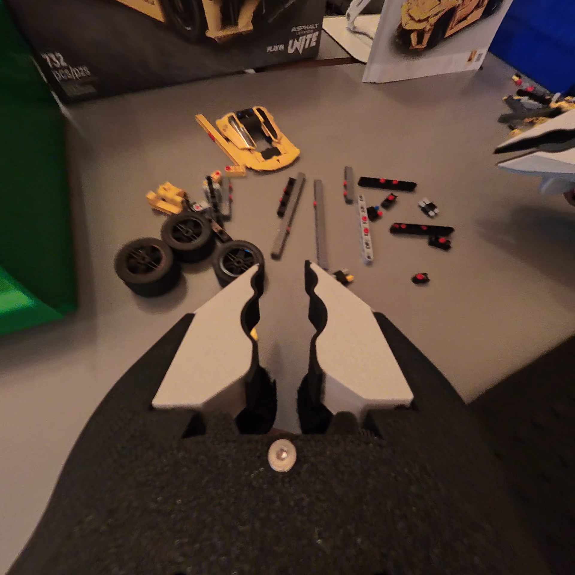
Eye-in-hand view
What's the depth of the light grey beam at pixel <364, 230> in this frame? Give it in inches.
Answer:
9.9 inches
closest to cam between the black wheel at pixel <236, 260> and the yellow car body panel at pixel <258, 140>?
Answer:
the black wheel
How far back from the lens is the long grey beam at pixel <319, 224>? Give it in inches.
Answer:
9.8 inches
What distance is the spot at <407, 123> from the camera at? Give it in inches.
Answer:
14.2 inches
Is the spot at <377, 39> farther from the camera than the grey table at pixel <404, 311>? Answer yes or no.
Answer:
yes
What distance is the spot at <345, 269> from the camera at? Give it in inches.
Answer:
9.1 inches
Please tell me the depth of the spot at <560, 562> as seen from the camera. Give it in inches.
Answer:
5.6 inches
Between the yellow car body panel at pixel <258, 140> and the light grey beam at pixel <364, 230>, what's the distance? Give it in inches.
Answer:
7.1 inches
